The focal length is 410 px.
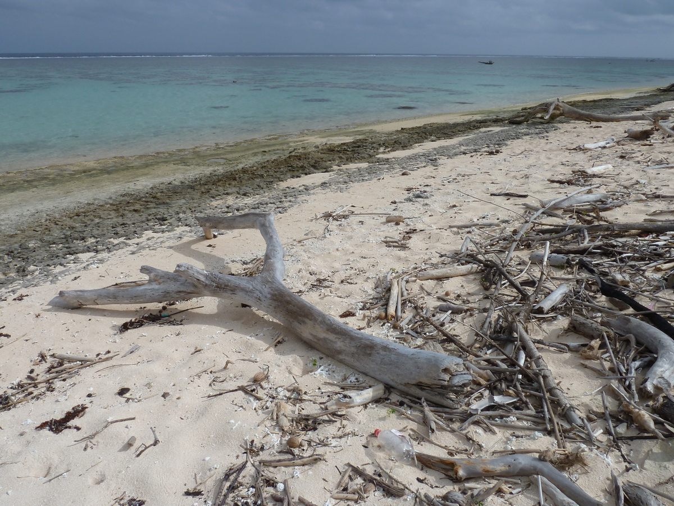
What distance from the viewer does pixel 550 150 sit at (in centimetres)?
845

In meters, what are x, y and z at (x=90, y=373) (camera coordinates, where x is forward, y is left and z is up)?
(3.04, 1.81, -0.89)

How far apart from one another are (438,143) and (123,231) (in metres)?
8.03

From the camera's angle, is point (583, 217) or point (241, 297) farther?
point (583, 217)

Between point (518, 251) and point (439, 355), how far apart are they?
2.07m

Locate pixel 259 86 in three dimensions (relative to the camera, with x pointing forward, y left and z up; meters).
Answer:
(31.70, 5.94, 12.76)

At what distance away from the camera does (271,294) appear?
3477 millimetres

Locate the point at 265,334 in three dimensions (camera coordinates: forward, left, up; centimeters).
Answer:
(336, 58, -67)

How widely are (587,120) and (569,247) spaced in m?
9.92

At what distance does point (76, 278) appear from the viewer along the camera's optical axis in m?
4.70

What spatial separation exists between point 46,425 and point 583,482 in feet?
9.93

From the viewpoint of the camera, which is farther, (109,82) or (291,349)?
(109,82)

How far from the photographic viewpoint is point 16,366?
3.22 m

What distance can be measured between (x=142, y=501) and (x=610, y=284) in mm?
3349

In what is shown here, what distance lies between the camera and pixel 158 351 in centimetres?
323

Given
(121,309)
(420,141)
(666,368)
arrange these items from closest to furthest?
(666,368) < (121,309) < (420,141)

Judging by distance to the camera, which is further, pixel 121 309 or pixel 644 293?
pixel 121 309

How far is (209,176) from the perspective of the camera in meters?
9.09

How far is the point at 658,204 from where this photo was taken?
15.7ft

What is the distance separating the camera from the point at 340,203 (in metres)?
6.43

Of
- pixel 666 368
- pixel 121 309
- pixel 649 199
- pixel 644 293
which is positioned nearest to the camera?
pixel 666 368

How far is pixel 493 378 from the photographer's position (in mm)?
2570

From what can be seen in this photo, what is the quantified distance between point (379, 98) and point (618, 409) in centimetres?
2519
